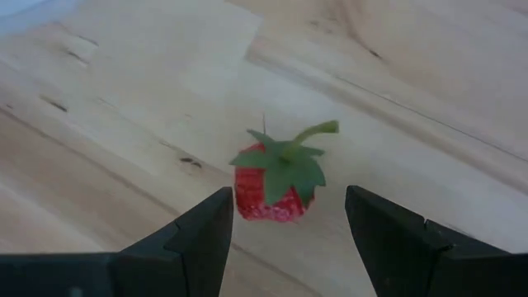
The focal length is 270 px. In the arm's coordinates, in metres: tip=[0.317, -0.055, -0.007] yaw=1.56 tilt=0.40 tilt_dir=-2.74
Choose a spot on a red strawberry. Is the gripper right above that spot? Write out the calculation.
Red strawberry: at (276, 177)
Spot straight below the gripper: (292, 196)
Offset right in the image ≈ -0.004 m
Offset up in the image ≈ 0.009 m
Image right, in the arm's axes = (cos(yaw), sin(yaw)) = (cos(1.56), sin(1.56)) = (0.011, 1.000)
Image up, in the arm's axes = (-sin(yaw), cos(yaw)) = (-1.000, 0.011)
Move = offset right × image right + offset up × image up = -0.004 × (0.011, 1.000) + 0.009 × (-1.000, 0.011) = (-0.009, -0.004) m
Target = tip + move = (0.317, -0.055) + (-0.009, -0.004) = (0.308, -0.059) m
Distance to move = √((-0.009)² + (-0.004)²) = 0.010 m
Lined up (within 0.02 m)? 0.010 < 0.02, so yes
